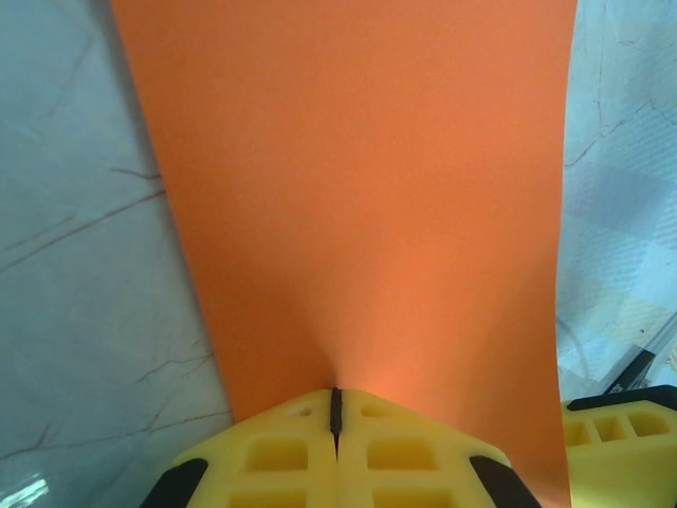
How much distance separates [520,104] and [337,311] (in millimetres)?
65

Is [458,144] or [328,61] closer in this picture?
[328,61]

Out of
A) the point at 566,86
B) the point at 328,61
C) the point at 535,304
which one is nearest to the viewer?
the point at 328,61

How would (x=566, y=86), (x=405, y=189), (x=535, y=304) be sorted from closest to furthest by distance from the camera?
(x=405, y=189) < (x=566, y=86) < (x=535, y=304)

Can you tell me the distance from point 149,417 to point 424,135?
69mm

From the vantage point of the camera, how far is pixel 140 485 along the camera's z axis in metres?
0.069

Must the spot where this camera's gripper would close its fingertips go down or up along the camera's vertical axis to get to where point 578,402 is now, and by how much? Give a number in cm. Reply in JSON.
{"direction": "down", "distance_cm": 2.1}

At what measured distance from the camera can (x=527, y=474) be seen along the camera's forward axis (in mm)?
142

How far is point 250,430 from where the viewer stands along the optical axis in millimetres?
72

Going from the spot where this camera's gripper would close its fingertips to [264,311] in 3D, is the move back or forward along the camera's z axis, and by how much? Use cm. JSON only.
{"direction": "back", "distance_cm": 2.2}

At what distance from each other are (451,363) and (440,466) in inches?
2.39

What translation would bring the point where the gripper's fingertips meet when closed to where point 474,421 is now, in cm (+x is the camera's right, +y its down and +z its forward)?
(4.4, 1.7, 3.8)

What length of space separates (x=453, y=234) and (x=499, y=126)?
0.027 metres

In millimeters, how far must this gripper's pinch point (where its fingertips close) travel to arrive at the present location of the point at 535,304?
79

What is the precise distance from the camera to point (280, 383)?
0.080 metres

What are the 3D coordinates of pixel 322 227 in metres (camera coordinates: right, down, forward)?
(-0.002, -0.005, 0.072)

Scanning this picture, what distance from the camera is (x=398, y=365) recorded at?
0.342ft

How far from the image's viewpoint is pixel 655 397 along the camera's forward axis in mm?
147

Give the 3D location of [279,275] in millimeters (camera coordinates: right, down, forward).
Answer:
(-9, 3, 70)

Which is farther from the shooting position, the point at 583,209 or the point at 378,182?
the point at 583,209

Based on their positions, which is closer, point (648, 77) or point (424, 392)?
point (424, 392)

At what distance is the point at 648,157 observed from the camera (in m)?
0.173

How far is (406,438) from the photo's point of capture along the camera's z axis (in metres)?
0.071

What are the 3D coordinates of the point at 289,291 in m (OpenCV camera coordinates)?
(-0.008, 0.006, 0.073)

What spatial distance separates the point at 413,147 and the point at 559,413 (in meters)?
0.118

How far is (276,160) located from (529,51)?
0.218ft

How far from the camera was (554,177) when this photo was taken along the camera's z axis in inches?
4.70
